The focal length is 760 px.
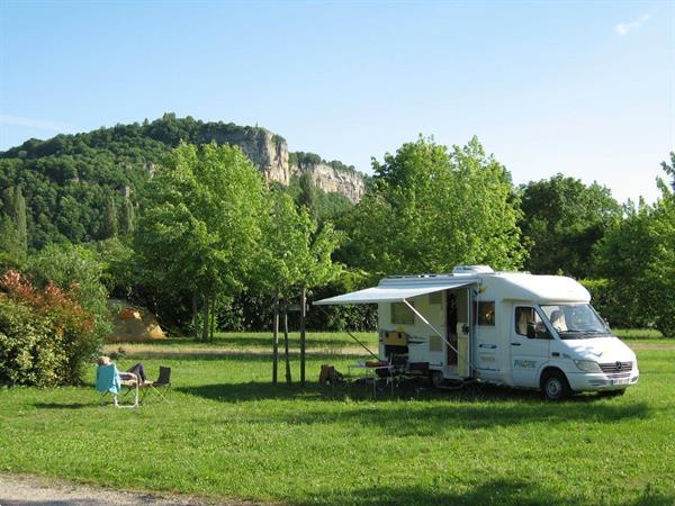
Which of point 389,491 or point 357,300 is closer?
point 389,491

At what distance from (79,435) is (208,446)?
7.22 ft

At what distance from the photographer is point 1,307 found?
1562 cm

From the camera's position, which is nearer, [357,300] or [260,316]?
[357,300]

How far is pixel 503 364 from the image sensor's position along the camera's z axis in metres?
15.1

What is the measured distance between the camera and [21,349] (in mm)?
15617

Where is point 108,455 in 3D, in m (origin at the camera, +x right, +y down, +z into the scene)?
(-2.77, 2.46, 9.15)

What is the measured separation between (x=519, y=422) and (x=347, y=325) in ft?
92.5

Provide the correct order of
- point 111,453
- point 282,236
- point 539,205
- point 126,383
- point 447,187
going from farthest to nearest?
point 539,205
point 447,187
point 282,236
point 126,383
point 111,453

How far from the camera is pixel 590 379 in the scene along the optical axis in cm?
1365

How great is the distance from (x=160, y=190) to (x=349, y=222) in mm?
8185

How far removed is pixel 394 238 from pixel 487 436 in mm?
17057

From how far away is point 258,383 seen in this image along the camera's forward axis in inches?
680

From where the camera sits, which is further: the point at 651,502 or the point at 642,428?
the point at 642,428

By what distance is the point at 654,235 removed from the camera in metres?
32.6

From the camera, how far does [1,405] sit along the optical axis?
13.5 metres

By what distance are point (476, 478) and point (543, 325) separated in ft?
23.4

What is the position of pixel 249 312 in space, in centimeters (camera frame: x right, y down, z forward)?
(-460, 308, 3941)

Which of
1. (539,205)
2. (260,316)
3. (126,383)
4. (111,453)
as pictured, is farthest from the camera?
(539,205)

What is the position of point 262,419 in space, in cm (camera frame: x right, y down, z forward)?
(-119, 266, 1202)

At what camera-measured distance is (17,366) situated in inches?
619

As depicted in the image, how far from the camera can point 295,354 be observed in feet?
80.9

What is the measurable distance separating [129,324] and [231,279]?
567 centimetres
